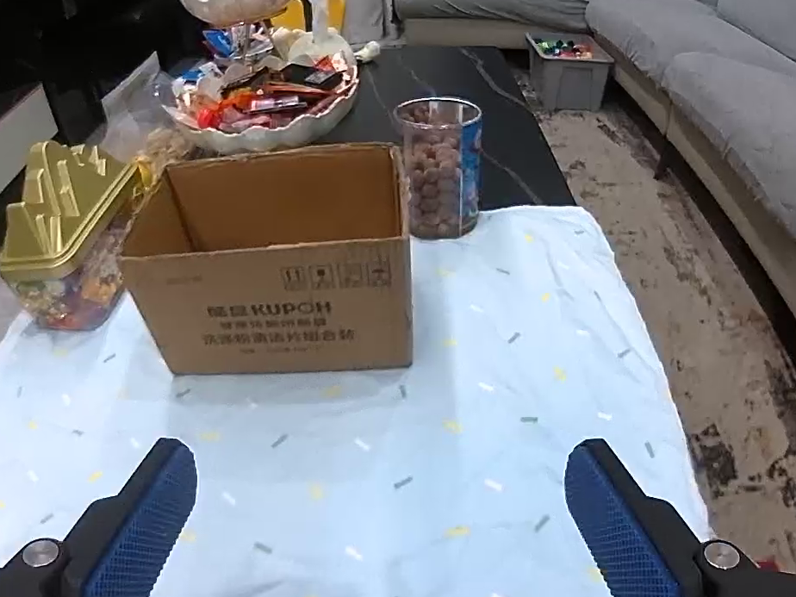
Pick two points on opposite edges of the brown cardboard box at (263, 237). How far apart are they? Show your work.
Real size ≈ 20.5 cm
Edges: (260, 154), (269, 371)
Apparent size = √((269 − 260)² + (371 − 154)²) = 217 px
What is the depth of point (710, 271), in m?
1.11
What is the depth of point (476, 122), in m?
0.54
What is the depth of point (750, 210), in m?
0.93
